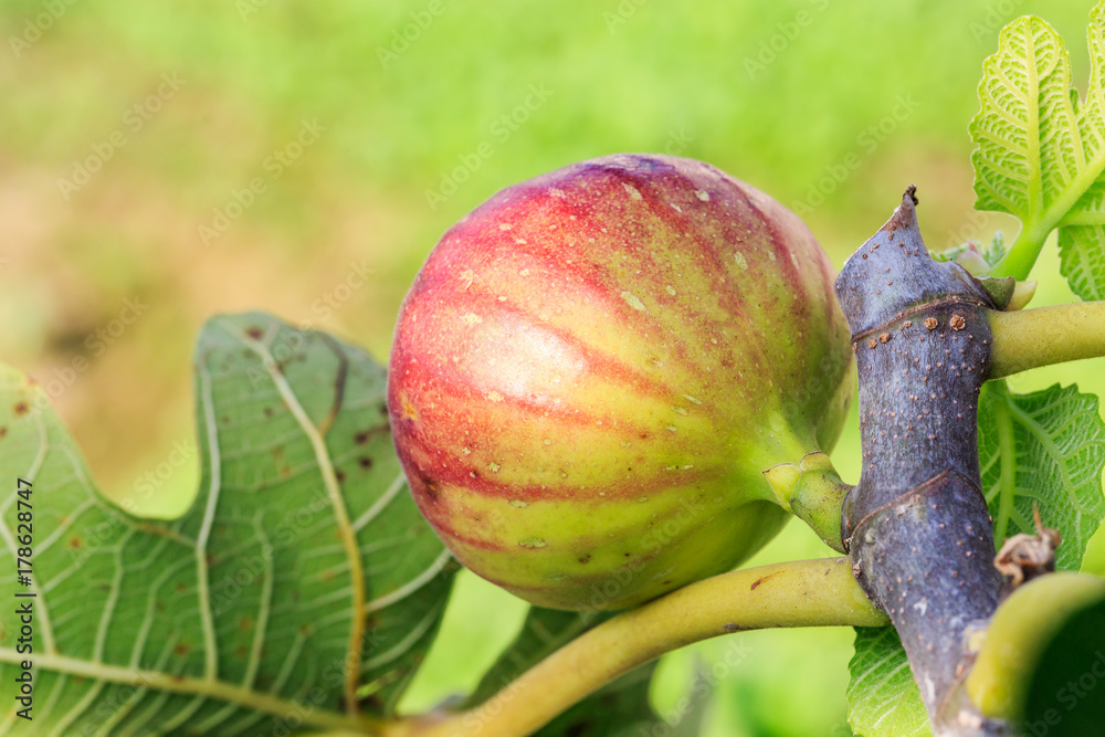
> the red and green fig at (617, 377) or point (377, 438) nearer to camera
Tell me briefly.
The closer one is the red and green fig at (617, 377).
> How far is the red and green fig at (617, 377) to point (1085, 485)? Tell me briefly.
~0.046 m
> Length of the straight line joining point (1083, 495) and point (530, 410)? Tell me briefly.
Best guess: 0.054 m.
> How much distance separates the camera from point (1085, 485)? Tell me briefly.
Looks like 0.149 m.
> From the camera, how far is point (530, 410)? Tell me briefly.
It's about 0.148 m away.
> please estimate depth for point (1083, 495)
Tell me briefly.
Around 0.149 m.
